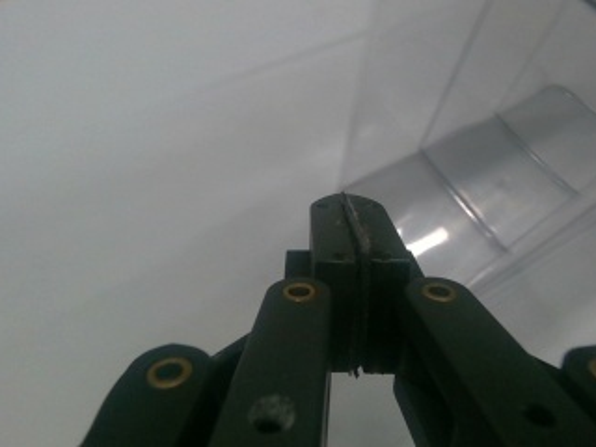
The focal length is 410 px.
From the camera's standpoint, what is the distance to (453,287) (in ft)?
0.25

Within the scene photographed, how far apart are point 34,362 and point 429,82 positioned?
18.9cm

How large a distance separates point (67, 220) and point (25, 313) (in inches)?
1.39

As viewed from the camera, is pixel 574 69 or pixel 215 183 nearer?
pixel 215 183

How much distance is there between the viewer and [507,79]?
18.6cm

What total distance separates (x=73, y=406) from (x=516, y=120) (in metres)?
0.20

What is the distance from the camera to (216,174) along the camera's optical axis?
160 millimetres

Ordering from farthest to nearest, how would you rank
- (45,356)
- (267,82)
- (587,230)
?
(267,82) → (587,230) → (45,356)

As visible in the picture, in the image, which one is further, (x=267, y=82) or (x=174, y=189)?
(x=267, y=82)

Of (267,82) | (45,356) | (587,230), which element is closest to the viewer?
(45,356)

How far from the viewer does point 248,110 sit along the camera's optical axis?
0.579ft

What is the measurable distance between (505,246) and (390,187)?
48 millimetres

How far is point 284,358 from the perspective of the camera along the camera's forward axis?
0.190 feet

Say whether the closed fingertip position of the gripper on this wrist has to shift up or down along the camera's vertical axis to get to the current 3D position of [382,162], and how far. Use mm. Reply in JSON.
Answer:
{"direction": "up", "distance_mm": 27}

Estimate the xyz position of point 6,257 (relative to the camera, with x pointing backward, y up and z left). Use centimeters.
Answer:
(-14.2, -1.2, 10.2)

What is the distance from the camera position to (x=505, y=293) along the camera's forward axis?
0.14m

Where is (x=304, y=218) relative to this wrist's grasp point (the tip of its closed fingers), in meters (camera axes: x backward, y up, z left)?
(-0.041, 0.004, 0.008)

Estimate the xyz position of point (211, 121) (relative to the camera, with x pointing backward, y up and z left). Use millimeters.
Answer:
(-173, 43, 37)

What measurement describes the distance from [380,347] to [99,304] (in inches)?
3.88

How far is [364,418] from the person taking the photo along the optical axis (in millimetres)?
120

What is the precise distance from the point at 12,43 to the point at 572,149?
26.0 centimetres

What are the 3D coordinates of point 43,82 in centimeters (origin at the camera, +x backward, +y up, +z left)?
(-18.2, 6.3, 11.4)

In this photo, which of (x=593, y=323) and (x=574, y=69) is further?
(x=574, y=69)

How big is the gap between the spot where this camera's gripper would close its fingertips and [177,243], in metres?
0.07

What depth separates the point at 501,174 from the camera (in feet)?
0.54

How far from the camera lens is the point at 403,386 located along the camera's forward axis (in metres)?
0.08

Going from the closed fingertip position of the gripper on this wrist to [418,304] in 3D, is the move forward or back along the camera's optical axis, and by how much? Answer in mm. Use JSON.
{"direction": "back", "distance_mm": 41}
